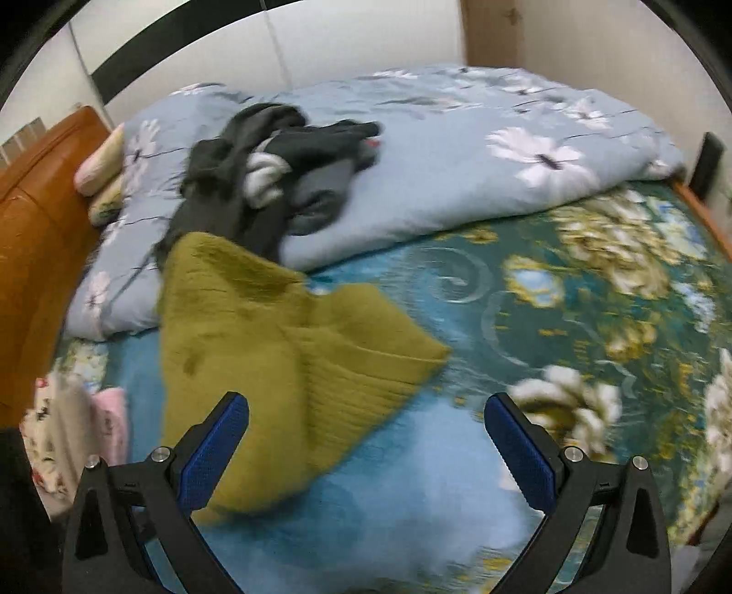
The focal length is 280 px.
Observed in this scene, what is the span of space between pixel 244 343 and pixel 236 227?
0.555 ft

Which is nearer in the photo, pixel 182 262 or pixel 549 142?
pixel 182 262

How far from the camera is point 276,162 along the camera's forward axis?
32.2 cm

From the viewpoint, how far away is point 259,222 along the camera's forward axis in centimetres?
34.3

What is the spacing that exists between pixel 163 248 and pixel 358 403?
0.40m

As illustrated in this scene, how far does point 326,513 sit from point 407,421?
0.13 metres

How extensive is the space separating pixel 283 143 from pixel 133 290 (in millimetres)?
373

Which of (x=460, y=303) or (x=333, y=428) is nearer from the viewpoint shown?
(x=333, y=428)

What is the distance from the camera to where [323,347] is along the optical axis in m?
0.28

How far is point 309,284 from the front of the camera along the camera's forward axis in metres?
0.38

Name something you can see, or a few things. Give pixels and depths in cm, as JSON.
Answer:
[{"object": "blue floral bedsheet", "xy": [571, 292], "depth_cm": 29.0}, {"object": "pale blue flowered quilt", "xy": [457, 173], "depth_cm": 37.4}]

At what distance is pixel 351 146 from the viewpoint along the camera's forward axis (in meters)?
0.38

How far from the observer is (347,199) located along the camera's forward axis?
39.4 centimetres

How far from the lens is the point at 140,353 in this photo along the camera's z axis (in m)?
0.38

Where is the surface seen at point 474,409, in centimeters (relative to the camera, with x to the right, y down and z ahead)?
(10.9, 9.5, 25.2)

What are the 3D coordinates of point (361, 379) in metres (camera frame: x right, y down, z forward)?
(-0.003, 0.064, 0.267)

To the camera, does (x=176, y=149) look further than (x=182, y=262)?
Yes

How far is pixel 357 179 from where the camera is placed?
421mm
